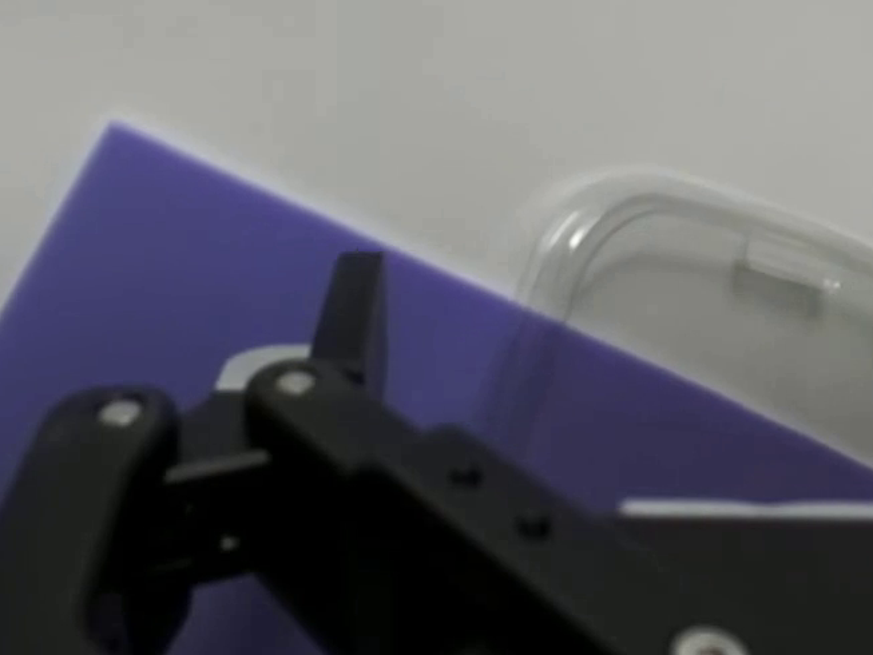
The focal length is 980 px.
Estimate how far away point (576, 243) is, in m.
0.190
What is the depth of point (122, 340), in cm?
15.8
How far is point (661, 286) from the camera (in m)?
0.201
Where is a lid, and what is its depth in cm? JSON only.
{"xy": [717, 285], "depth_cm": 20.8}
